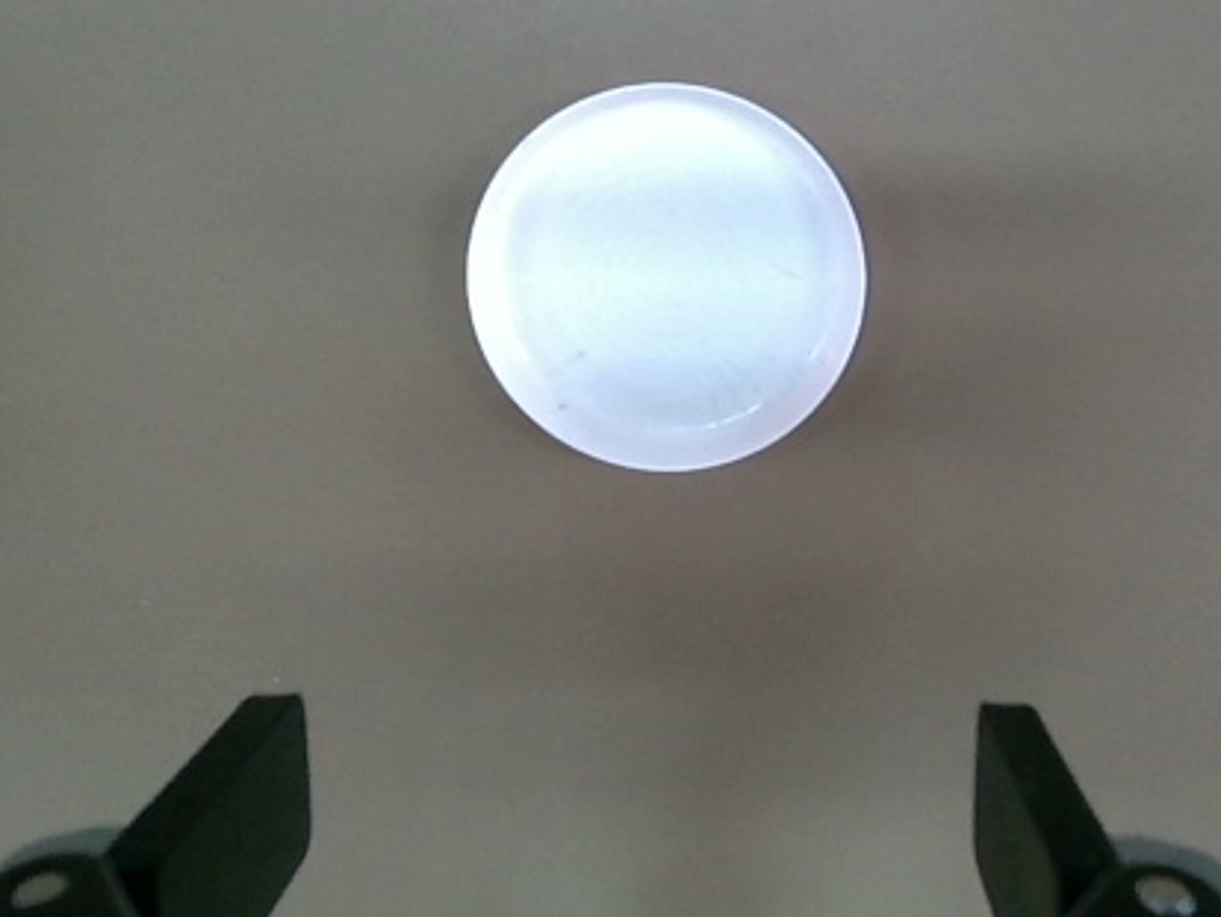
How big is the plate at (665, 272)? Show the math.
Real span ≈ 18.6 cm
Edges: (467, 277), (865, 277)
Apparent span = 865 − 467 = 398 px
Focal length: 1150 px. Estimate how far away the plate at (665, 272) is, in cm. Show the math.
Distance = focal length × real span ÷ apparent span = 1150 × 18.6 ÷ 398 = 53.7 cm
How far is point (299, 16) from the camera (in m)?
0.52
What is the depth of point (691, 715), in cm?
61.1
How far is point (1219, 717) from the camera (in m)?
0.61
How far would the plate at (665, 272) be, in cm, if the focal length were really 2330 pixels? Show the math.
Distance = focal length × real span ÷ apparent span = 2330 × 18.6 ÷ 398 = 108.9 cm
